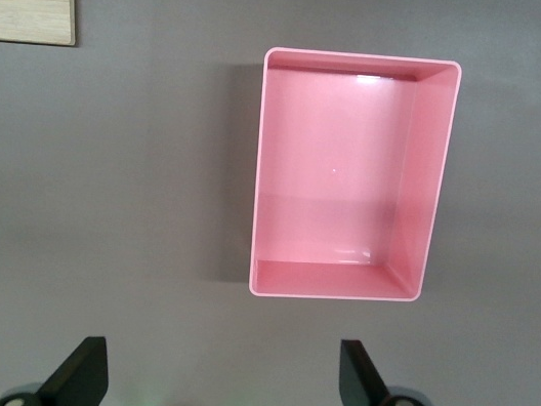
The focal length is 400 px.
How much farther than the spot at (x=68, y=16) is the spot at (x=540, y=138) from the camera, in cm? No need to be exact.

11

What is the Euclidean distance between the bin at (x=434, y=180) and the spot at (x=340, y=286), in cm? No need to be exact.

19

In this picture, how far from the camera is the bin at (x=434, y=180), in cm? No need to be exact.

53

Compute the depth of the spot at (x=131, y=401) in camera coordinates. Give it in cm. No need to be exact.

69

